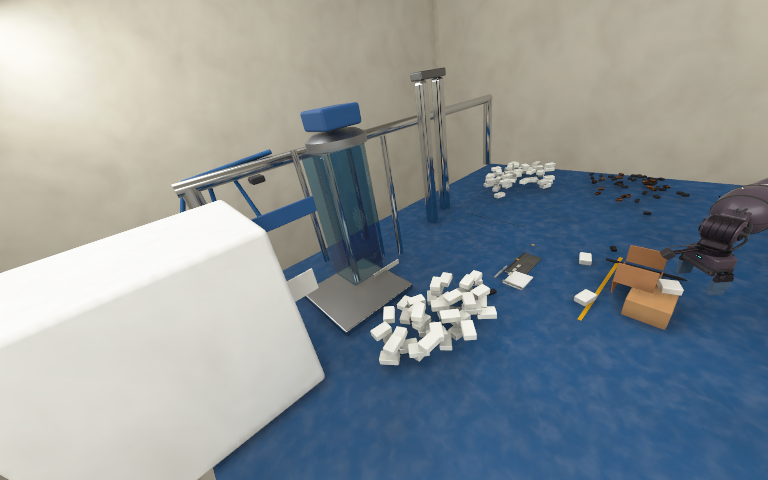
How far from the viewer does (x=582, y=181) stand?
1.932m

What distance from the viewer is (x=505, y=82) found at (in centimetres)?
311.1

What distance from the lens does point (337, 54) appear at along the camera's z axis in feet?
9.100

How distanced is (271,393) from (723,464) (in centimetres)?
103.5

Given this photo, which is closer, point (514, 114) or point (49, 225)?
point (49, 225)

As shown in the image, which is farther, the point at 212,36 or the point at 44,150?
the point at 212,36

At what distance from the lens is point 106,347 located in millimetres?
515

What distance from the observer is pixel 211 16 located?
6.847 feet

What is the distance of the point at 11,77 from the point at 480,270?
2781 millimetres

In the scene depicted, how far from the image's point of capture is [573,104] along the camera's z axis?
2739 mm

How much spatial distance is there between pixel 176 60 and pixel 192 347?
2.344 meters

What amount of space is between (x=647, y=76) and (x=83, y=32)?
4.024 metres

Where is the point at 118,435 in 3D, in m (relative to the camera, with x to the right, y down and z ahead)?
(-0.534, 0.393, 0.566)

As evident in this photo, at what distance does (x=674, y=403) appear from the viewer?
693 mm

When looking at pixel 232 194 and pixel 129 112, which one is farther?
pixel 232 194

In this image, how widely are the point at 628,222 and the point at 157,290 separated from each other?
6.175 ft

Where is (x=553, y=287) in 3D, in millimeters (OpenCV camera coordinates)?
(663, 186, 1102)

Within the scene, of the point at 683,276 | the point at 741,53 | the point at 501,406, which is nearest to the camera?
the point at 501,406

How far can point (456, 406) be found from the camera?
0.770 meters

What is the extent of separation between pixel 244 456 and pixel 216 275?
1.696 feet

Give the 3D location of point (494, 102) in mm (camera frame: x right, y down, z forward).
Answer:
(1291, -1607, 3291)

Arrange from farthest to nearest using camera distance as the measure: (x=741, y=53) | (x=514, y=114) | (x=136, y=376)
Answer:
(x=514, y=114)
(x=741, y=53)
(x=136, y=376)

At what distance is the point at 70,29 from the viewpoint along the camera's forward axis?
1688 mm
